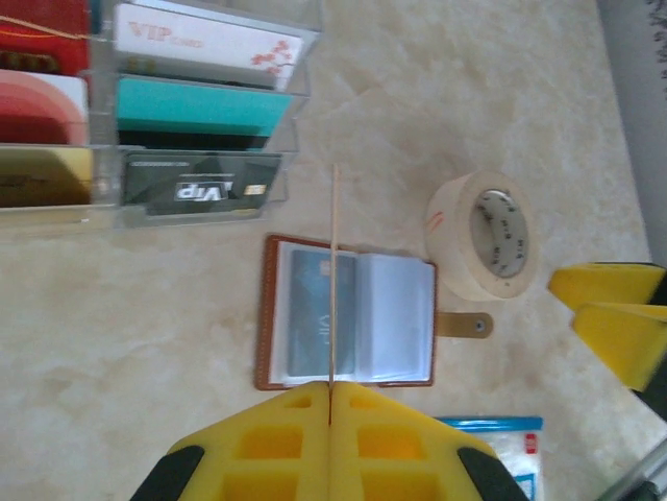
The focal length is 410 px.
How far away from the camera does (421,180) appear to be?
0.372 m

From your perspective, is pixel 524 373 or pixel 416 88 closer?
pixel 416 88

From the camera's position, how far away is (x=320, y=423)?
71 millimetres

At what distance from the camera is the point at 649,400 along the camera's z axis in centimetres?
16.9

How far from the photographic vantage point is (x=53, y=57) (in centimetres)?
17.0

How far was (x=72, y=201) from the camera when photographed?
0.708ft

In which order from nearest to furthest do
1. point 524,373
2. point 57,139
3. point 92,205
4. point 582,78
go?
point 57,139 → point 92,205 → point 524,373 → point 582,78

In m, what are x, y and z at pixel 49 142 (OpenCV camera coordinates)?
(-0.129, -0.052, 0.189)

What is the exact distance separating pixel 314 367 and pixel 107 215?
0.521 feet

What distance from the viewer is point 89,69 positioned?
17.7 cm

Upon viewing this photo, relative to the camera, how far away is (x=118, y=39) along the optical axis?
173 mm

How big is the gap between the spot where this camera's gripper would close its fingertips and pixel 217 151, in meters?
0.168

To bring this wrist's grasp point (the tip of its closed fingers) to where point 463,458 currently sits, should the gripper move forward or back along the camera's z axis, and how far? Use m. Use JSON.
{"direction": "back", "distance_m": 0.034}

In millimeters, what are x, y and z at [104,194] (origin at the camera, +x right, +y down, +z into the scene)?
(-118, -31, 216)

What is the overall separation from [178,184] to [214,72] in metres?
0.062

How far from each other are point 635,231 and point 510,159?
0.290 m

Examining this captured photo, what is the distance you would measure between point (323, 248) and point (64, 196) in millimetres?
162

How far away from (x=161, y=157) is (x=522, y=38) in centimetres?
48.6

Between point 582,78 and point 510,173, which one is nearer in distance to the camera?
point 510,173

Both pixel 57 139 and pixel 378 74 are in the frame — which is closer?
pixel 57 139

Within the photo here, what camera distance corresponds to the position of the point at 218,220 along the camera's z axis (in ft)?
0.878

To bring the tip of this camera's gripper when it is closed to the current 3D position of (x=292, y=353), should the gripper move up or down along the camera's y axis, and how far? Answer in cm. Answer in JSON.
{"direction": "down", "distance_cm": 3.2}

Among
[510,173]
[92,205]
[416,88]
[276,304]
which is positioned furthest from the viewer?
[510,173]

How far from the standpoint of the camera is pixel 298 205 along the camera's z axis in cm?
30.2

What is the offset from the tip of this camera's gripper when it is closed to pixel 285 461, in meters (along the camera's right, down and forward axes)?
(-0.007, -0.004, -0.035)

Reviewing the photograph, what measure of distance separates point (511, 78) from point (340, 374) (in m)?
0.397

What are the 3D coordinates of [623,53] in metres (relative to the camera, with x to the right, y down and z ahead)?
(0.484, -0.326, 0.660)
